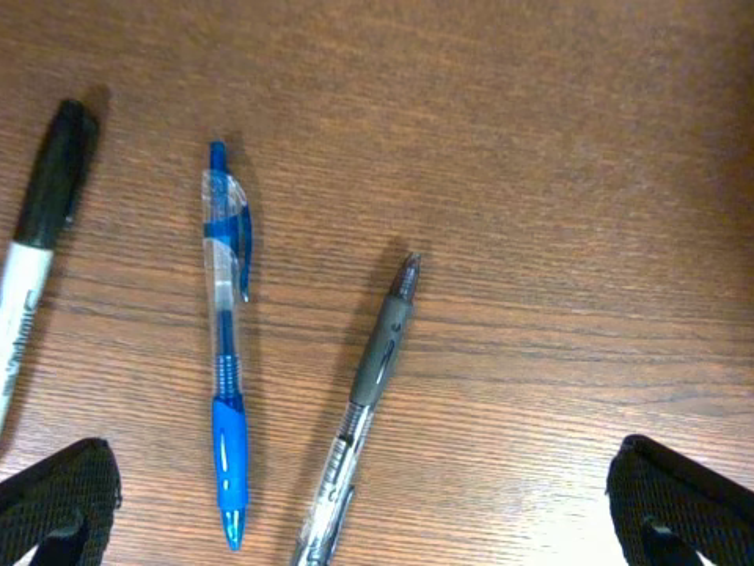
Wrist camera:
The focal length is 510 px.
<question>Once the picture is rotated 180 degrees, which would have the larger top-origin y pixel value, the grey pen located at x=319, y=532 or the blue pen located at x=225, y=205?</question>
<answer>The blue pen.</answer>
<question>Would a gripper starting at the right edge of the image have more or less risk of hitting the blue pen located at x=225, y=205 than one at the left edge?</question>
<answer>Less.</answer>
